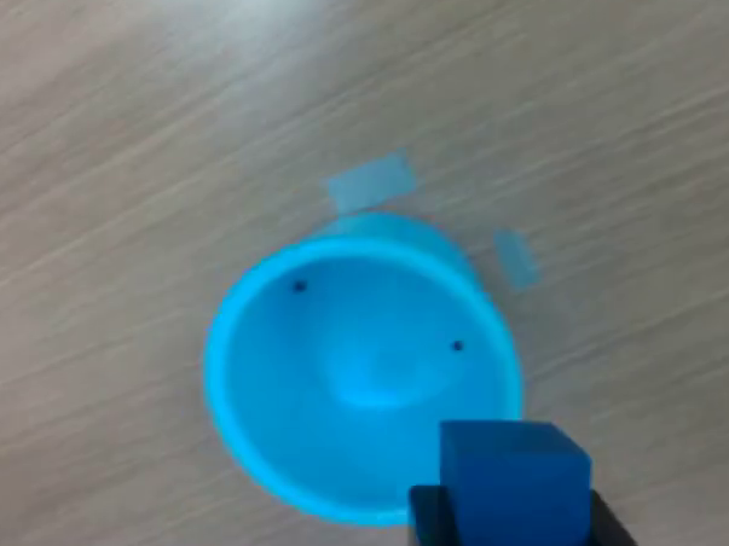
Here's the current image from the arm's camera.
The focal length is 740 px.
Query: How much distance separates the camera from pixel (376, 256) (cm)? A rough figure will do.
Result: 22cm
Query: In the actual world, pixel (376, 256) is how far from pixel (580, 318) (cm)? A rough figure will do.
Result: 11cm
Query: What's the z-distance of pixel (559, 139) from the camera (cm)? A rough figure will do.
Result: 27cm
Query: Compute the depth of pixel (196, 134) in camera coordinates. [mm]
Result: 287mm
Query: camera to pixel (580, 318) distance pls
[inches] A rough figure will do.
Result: 11in
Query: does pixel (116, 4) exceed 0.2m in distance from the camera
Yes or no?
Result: yes
